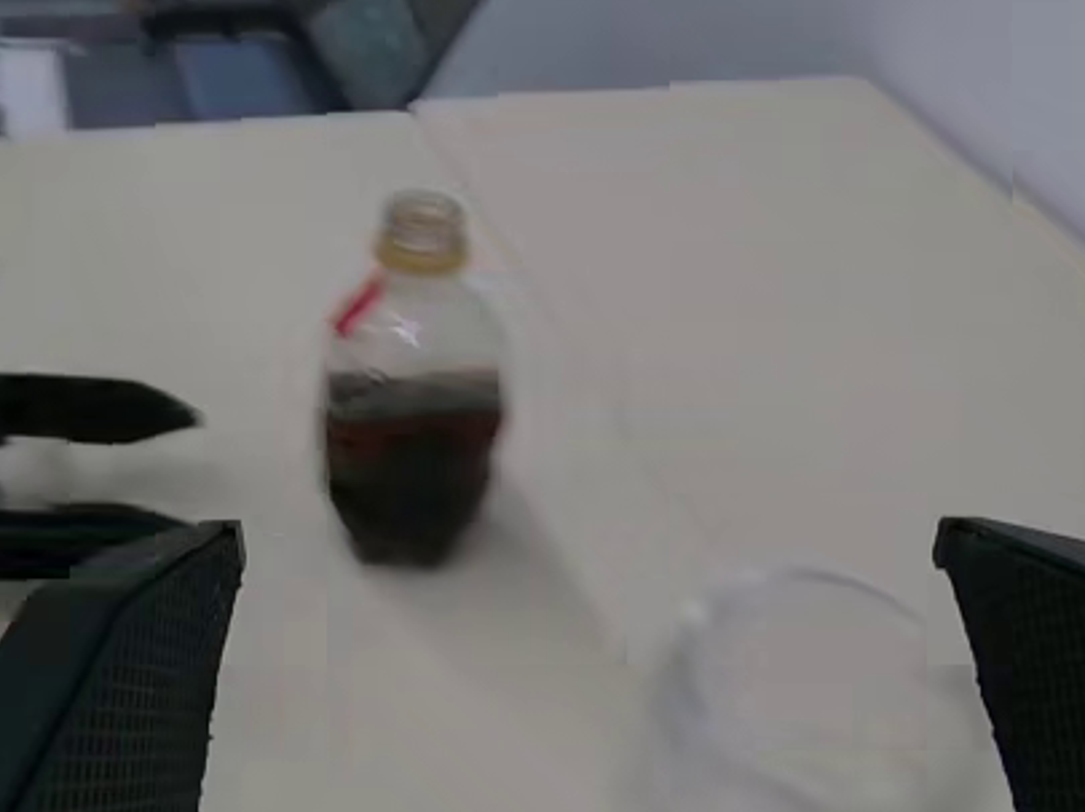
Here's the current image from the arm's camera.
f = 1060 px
- When grasped by the same hand, would the yellow cap at (424,237) stick out further from the fingers than the bottle at (411,408)?
- No
- Scanning the photo from top to bottom, do you reach the yellow cap at (424,237) after the bottle at (411,408)?
- No
- Is a small cleared corner of the counter enough for the bottle at (411,408) if it's enough for the yellow cap at (424,237)?
- No
